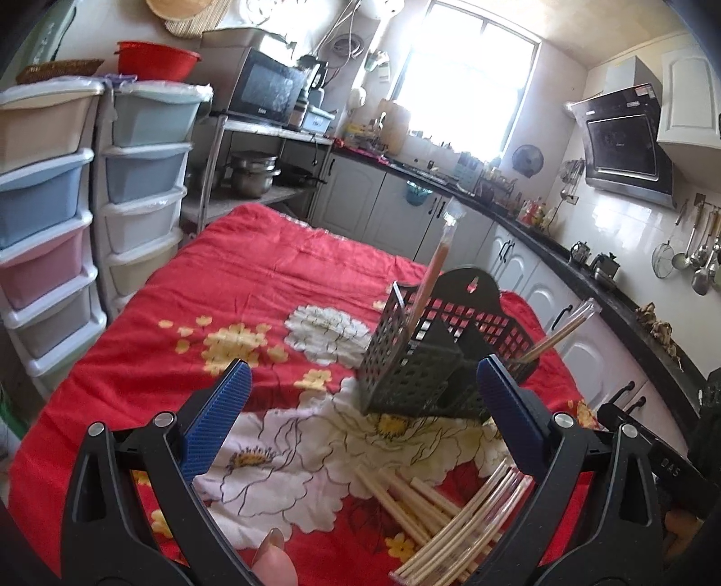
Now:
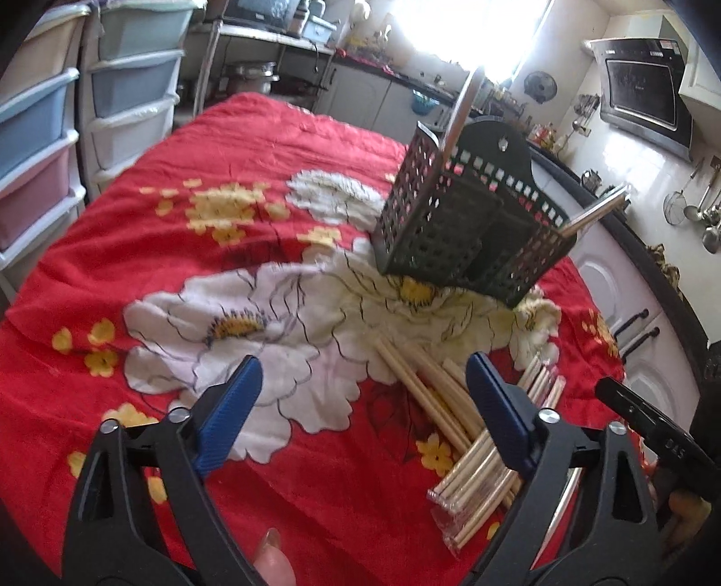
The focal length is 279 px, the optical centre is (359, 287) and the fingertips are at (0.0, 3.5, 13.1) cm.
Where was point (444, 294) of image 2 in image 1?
[416, 424]
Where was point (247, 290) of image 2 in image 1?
[257, 432]
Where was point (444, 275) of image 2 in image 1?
[419, 407]
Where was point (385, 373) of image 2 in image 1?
[362, 492]
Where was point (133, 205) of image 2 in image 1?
[154, 340]
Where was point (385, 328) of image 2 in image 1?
[365, 457]
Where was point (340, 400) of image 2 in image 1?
[327, 511]
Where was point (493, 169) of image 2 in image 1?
[463, 309]
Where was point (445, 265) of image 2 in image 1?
[419, 400]
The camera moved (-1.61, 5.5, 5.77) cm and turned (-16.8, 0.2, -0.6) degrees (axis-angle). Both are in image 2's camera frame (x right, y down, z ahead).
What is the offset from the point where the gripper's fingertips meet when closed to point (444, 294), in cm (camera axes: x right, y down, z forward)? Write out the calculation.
Same point in image 1: (416, 424)
Lens distortion: too large to triangulate
Depth by eye ≈ 23.0 cm
Right of the camera ≈ 7.2 cm
Down from the camera ≈ 0.6 cm
From the fingertips = (right, down, depth) − fingertips = (7.2, 0.6, 23.0) − (0.0, 3.5, 13.1) = (7.2, -2.9, 9.9) cm
Would the fingertips close on that exact spot? no
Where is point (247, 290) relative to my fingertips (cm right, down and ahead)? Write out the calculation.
Same point in image 1: (257, 432)
Lens distortion: too large to triangulate
Depth by eye ≈ 16.8 cm
Right of the camera ≈ -7.2 cm
Down from the camera ≈ 0.2 cm
From the fingertips = (right, down, depth) − fingertips = (-7.2, 0.2, 16.8) − (0.0, 3.5, 13.1) = (-7.2, -3.3, 3.7) cm
Would the fingertips close on that exact spot? no
